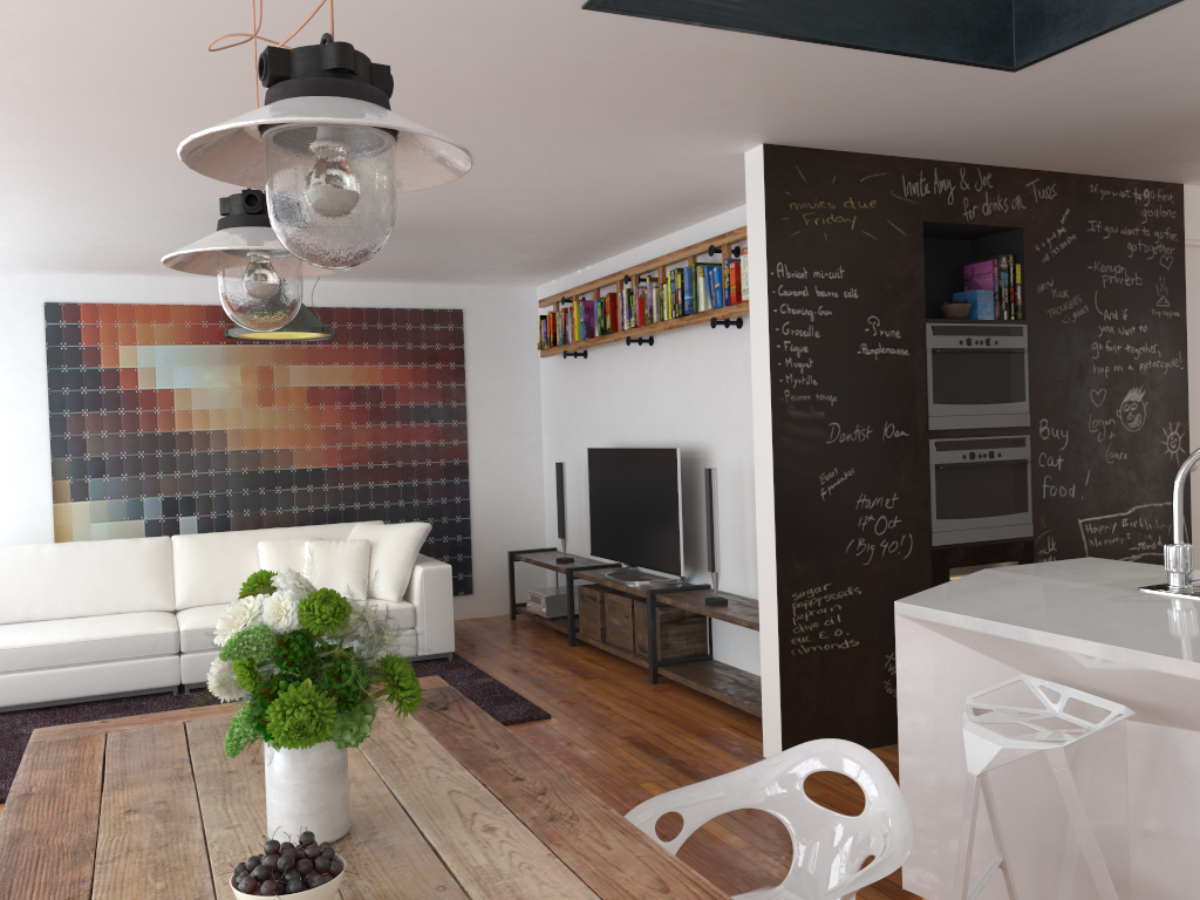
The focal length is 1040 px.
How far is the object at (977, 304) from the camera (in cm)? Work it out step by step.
Edges: (952, 300), (994, 300)
Actual size ≈ 19.1 cm
Size in the image = 994 - 952 = 42 px
Depth = focal length × actual size / size in the image = 1040 × 19.1 / 42 = 473.0 cm
